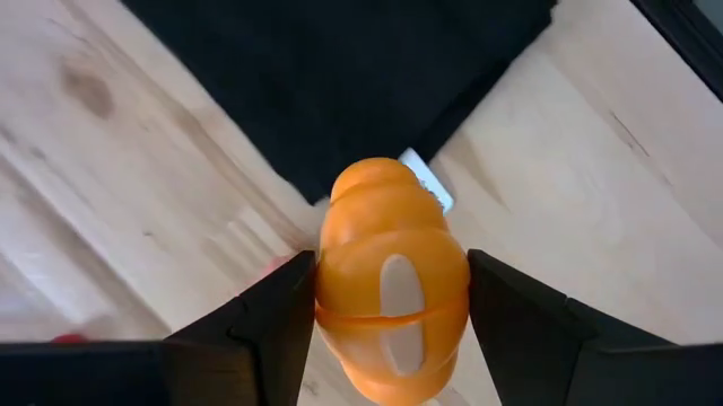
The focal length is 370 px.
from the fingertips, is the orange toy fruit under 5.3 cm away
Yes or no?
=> yes
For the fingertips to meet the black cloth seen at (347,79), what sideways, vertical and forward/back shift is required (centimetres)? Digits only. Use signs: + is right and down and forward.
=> (-1.9, -5.2, +11.4)
